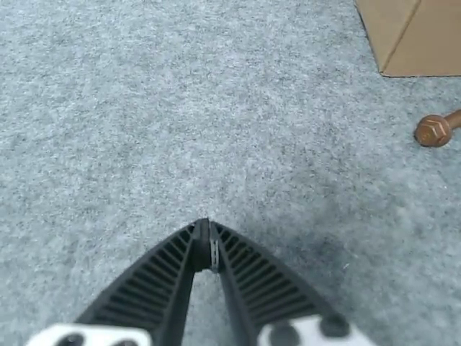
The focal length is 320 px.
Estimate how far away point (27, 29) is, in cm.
26.4
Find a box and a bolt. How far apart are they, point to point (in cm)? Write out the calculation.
Box: at (413, 34), depth ≈ 21.0 cm
Bolt: at (434, 130), depth ≈ 19.1 cm
Difference across the image ≈ 6.5 cm
Depth difference = 21.0 − 19.1 = 1.9 cm
Total distance = √(difference across the image² + depth difference²) = √(6.5² + 1.9²) = 6.8 cm
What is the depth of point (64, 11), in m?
0.274
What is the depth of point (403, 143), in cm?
20.3
